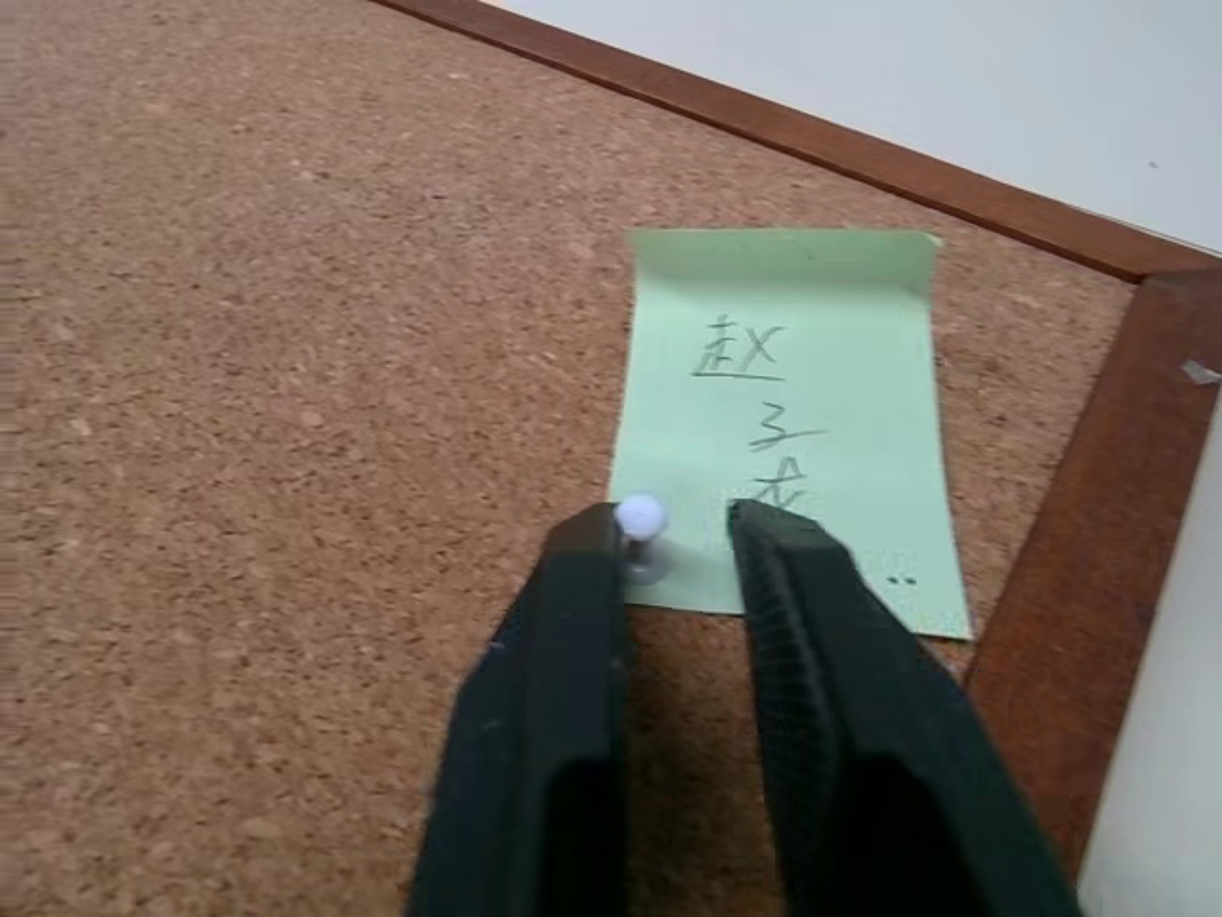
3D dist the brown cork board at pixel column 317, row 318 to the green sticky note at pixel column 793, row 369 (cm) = 8.5
